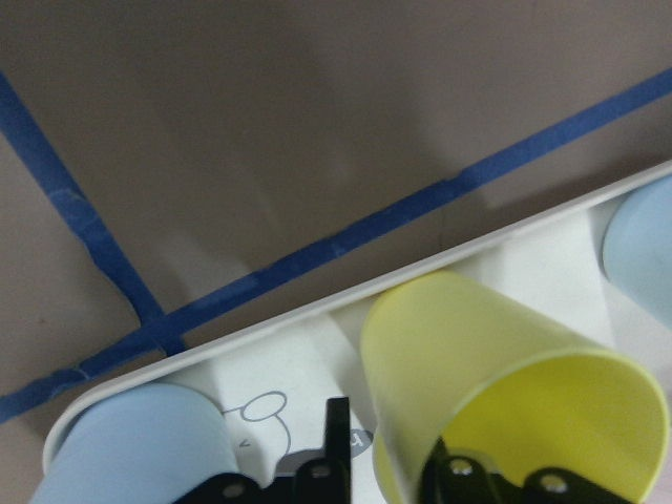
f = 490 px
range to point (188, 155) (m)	0.16
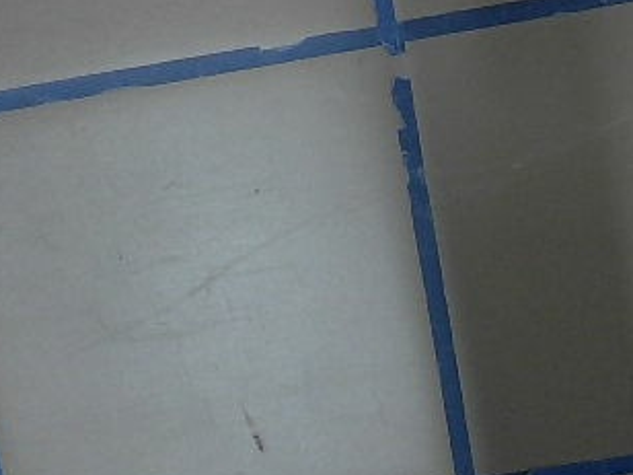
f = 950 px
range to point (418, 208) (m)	0.47
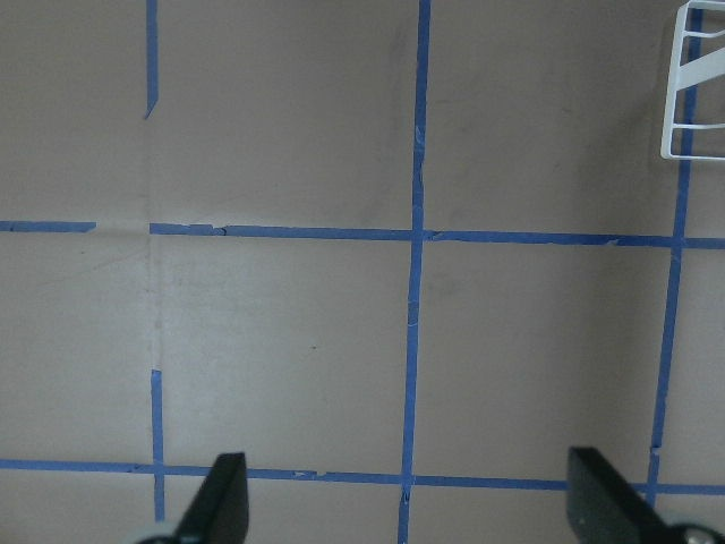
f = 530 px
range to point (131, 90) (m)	0.48
